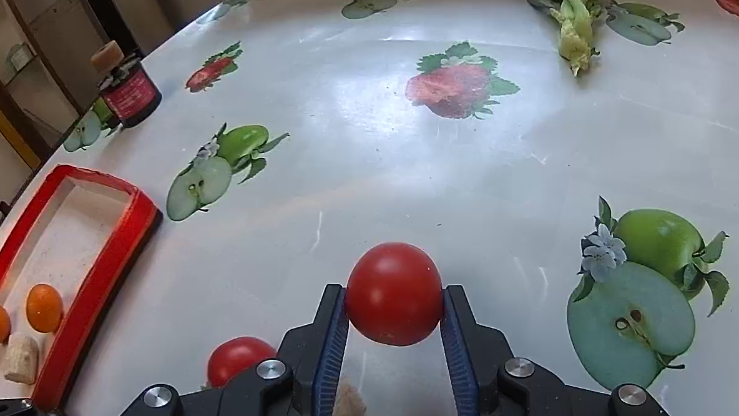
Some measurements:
Input: From the camera's point of view, is the red tomato seen at (393, 287) or the red-rimmed white tray seen at (85, 228) farther away? Tell me briefly.
Output: The red-rimmed white tray is further away.
Input: Could you tell me whether the red tomato seen at (393, 287) would fit into a gap 2 in wide? True or false?
Output: True
